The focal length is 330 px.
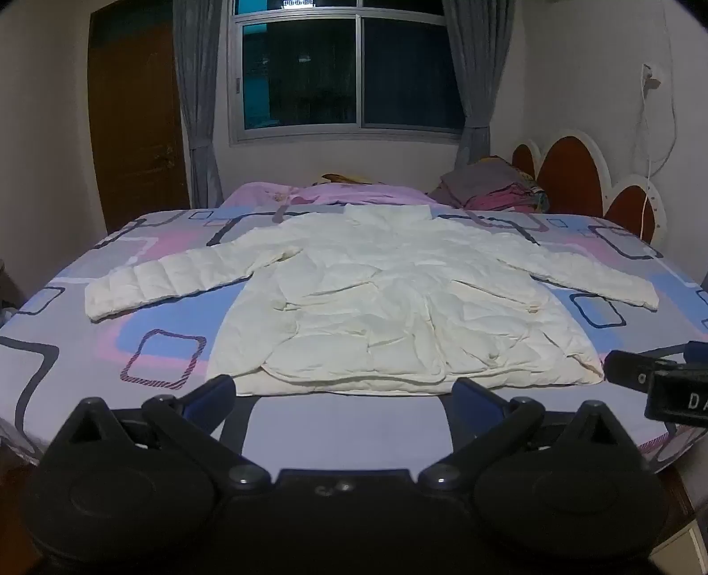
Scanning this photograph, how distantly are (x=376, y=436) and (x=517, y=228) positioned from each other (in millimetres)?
756

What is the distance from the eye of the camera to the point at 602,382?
0.330m

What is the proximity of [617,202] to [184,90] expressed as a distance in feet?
7.974

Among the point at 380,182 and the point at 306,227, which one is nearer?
the point at 306,227

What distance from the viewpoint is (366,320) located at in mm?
420

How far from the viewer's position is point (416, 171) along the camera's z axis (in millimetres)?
2133

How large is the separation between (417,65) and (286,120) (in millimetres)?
960

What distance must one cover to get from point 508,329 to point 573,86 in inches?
72.48

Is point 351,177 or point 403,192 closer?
point 403,192

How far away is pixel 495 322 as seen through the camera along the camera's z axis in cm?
40.2

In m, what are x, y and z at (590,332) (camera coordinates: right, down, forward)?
(0.382, 0.068, 0.430)

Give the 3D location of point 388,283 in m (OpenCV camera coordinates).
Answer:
(0.053, -0.006, 0.504)

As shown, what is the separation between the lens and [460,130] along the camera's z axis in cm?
202.7

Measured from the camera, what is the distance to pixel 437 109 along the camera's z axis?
6.465 ft

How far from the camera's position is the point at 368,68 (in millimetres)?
1838

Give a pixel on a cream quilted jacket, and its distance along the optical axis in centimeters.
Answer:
(389, 310), 45.5 centimeters

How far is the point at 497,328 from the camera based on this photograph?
1.283 feet

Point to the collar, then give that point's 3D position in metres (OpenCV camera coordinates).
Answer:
(389, 214), at (0.083, -0.173, 0.768)

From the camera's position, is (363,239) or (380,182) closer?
(363,239)

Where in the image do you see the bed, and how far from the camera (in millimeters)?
(86,354), 374 millimeters
